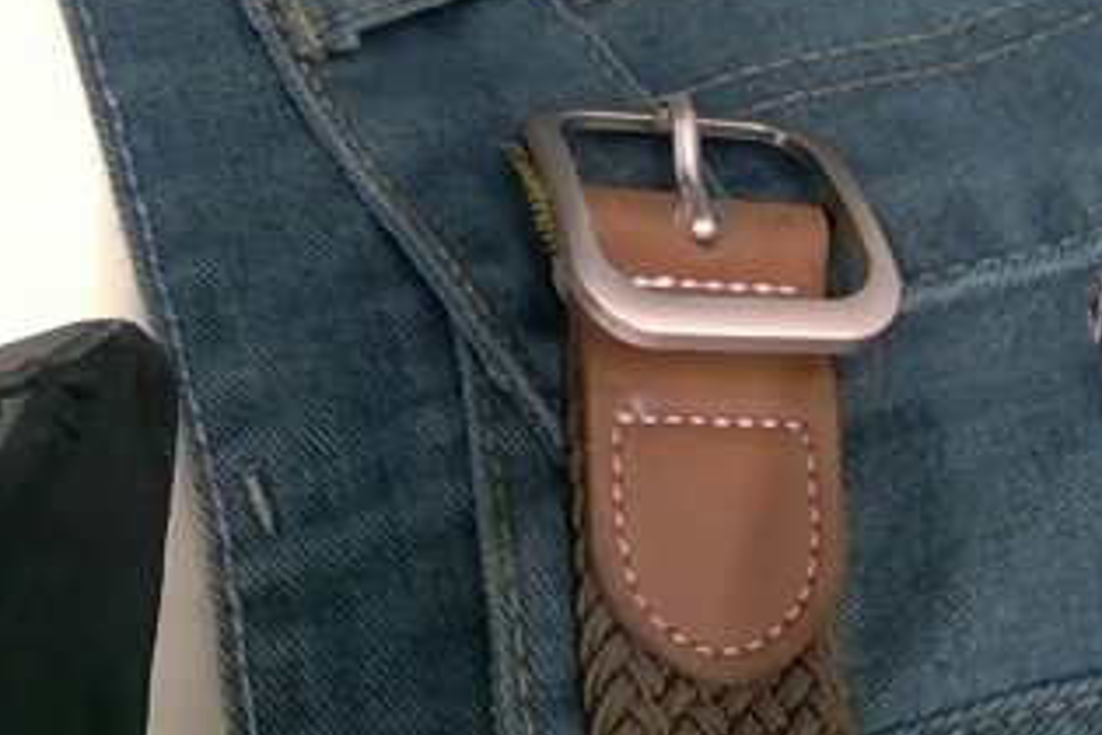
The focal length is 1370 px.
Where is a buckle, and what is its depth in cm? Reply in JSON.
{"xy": [655, 320], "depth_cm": 14.9}
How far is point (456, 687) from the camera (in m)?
0.151
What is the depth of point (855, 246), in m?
0.163
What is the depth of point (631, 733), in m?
0.142
